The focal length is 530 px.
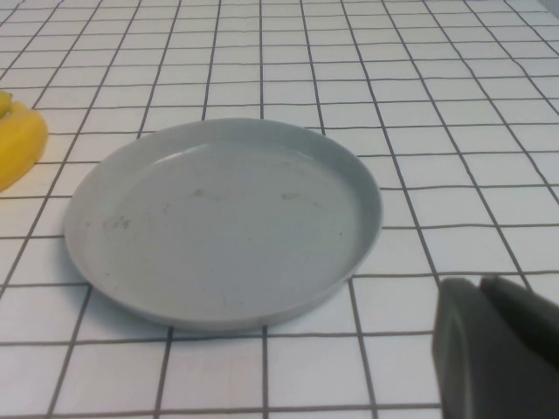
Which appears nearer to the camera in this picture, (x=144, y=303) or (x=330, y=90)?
(x=144, y=303)

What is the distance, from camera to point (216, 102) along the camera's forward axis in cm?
46.1

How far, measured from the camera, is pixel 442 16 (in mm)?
603

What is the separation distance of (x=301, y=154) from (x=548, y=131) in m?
0.201

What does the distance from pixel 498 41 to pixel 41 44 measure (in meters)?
0.473

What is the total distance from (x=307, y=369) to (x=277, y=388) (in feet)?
0.060

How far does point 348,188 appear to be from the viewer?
1.176 feet

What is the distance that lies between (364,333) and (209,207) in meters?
0.135

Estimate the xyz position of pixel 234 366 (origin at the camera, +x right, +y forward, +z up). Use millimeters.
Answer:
(-21, 263, -72)

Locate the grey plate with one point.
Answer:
(219,219)

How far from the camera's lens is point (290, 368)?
26.2 cm

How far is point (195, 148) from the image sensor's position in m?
0.396

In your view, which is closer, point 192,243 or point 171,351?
point 171,351

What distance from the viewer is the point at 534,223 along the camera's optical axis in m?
0.342

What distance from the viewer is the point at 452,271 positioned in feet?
1.018

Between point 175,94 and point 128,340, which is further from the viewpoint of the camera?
point 175,94

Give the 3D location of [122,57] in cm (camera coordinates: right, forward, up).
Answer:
(-15.3, 52.9, 16.2)

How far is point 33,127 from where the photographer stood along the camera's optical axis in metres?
0.383
